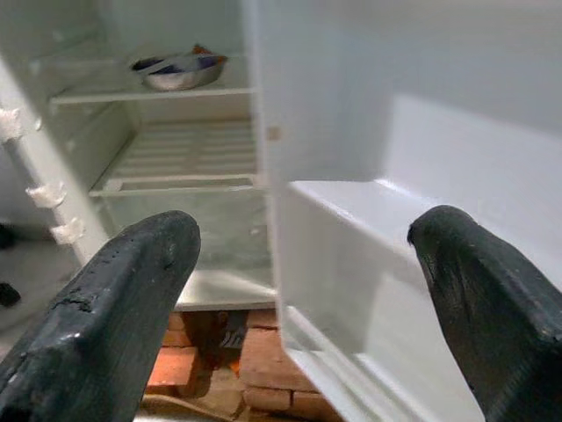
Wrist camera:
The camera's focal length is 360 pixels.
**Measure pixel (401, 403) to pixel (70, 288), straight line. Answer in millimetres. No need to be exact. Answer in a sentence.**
Pixel (401, 403) and pixel (70, 288) sit about 490 mm from each other.

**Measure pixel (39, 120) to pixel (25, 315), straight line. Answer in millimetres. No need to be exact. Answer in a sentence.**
Pixel (39, 120) and pixel (25, 315) sit about 731 mm from each other.

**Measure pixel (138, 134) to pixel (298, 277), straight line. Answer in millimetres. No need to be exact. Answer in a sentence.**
Pixel (138, 134) and pixel (298, 277) sit about 568 mm from each other.

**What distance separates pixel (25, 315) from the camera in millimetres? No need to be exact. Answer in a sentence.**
From the lens, pixel (25, 315) is about 990 mm away.

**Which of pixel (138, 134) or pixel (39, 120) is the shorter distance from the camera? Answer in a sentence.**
Of pixel (39, 120) and pixel (138, 134), the one nearer the lens is pixel (39, 120).

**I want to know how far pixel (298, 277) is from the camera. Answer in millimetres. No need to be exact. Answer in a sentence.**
The range from the camera to pixel (298, 277) is 447 mm.

